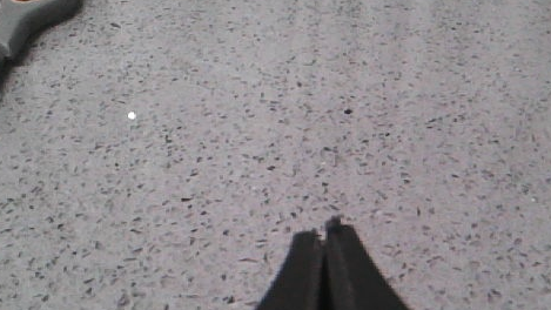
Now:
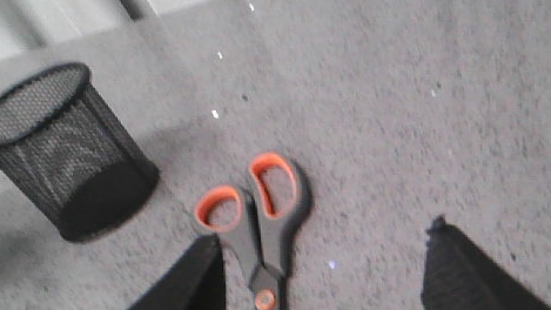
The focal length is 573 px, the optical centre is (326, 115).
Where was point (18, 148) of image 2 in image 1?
out of view
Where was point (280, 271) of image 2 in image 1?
[5, 50]
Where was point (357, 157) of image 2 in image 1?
out of view
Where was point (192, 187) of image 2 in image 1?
out of view
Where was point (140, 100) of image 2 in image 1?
out of view
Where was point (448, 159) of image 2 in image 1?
[257, 2]
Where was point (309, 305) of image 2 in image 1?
[32, 92]
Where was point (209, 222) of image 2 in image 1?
out of view
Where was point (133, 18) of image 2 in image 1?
out of view
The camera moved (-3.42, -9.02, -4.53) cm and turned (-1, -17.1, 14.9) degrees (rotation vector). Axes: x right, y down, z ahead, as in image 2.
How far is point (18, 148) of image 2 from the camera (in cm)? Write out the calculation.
In image 1: out of view, so can't triangulate
Depth by eye ≈ 35.5 cm
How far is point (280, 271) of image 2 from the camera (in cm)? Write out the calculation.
In image 1: (5, 50)
Lens distortion: small
Without the rotation = (5, 50) rotated by (1, 17.1, -14.9) degrees = (195, 103)
Shift in y = 103 - 271 = -168 px
Pixels from centre = 103 - 115 = -12 px
Depth = (focal length · move down - pixels from centre · move ahead) / shift = (573 · (-9.02) - (-12) · (-4.53)) / (-168) = (-5168.46 - 54.36) / (-168) = -5222.82 / (-168) = 31.1 cm
